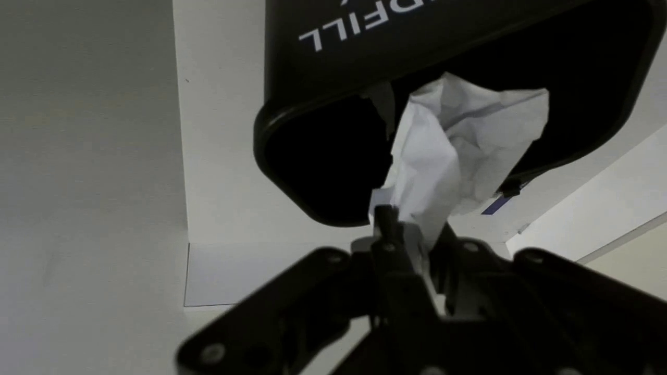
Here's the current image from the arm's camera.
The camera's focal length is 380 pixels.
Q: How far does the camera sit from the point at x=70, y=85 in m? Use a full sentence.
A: In this image, the depth of the point at x=70, y=85 is roughly 0.730 metres.
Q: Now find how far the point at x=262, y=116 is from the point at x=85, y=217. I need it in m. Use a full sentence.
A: The segment joining the point at x=85, y=217 and the point at x=262, y=116 has a length of 0.574 metres.
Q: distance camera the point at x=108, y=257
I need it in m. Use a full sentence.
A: The estimated depth of the point at x=108, y=257 from the camera is 0.592 metres.
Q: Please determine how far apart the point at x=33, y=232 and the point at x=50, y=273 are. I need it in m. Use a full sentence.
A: The point at x=33, y=232 and the point at x=50, y=273 are 0.073 metres apart.
